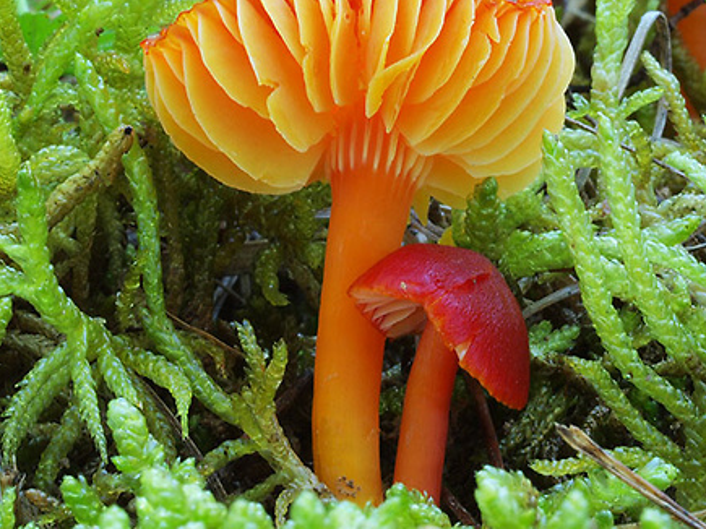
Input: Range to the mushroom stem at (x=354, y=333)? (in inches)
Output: 3.8 inches
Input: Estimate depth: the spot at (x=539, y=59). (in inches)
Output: 3.7 inches
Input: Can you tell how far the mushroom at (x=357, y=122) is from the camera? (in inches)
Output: 3.8 inches
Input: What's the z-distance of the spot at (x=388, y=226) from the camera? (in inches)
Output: 3.9 inches
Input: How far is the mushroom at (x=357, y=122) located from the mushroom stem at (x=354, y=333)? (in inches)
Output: 0.6 inches
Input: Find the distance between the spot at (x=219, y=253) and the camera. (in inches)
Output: 4.3 inches
